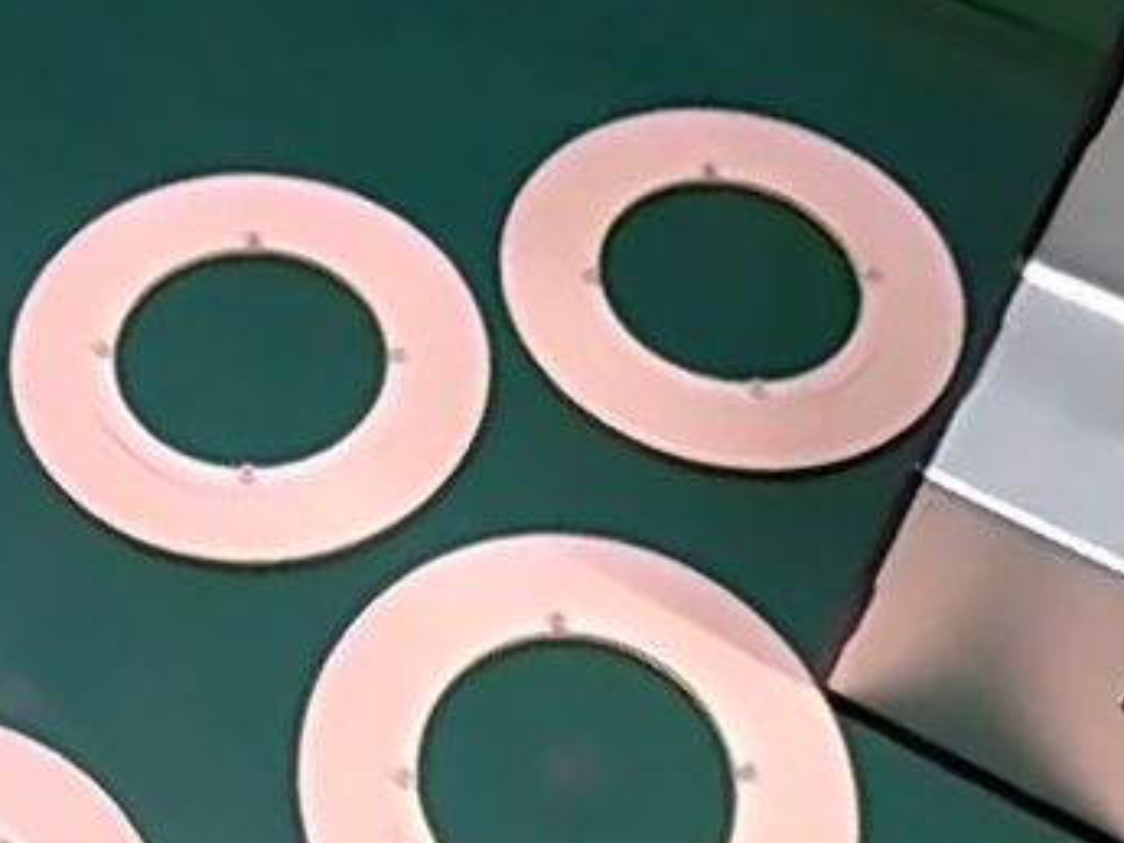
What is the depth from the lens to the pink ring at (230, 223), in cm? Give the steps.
Edge pixels: (7, 367), (491, 367)
Physical size parallel to the image plane ≈ 10.7 cm
Apparent size = 491 - 7 = 484 px
Focal length ≈ 2010 px
Depth = focal length · physical size / apparent size = 2010 · 10.7 / 484 = 44.4 cm
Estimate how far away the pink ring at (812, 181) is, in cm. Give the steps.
Edge pixels: (499, 282), (962, 282)
Physical size parallel to the image plane ≈ 10.7 cm
Apparent size = 962 - 499 = 463 px
Depth = focal length · physical size / apparent size = 2010 · 10.7 / 463 = 46.5 cm
